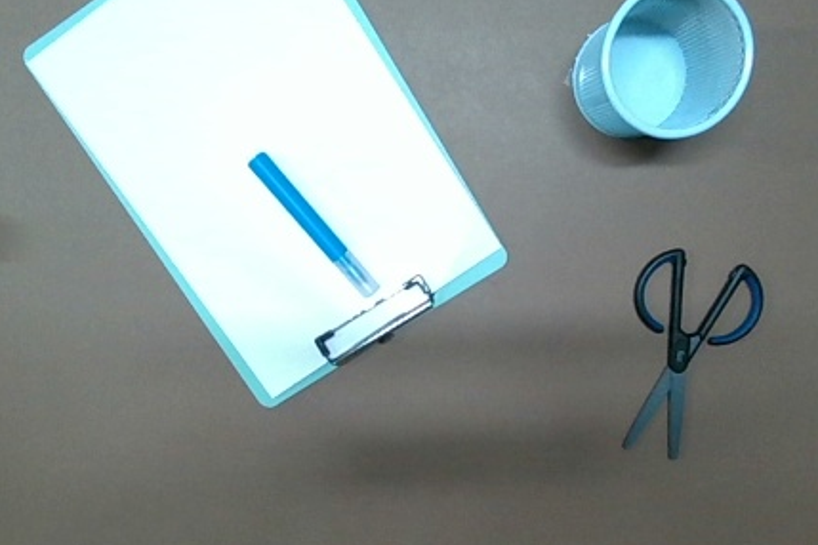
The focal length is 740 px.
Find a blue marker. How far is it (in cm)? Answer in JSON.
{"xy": [267, 172], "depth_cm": 52.5}
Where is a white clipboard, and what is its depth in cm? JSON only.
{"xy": [235, 52], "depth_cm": 51.9}
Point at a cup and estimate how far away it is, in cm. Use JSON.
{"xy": [662, 71], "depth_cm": 51.1}
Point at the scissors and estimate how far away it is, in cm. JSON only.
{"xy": [683, 343], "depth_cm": 56.3}
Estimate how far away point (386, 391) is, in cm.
57.3
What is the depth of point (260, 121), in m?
0.53
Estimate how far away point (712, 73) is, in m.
0.47
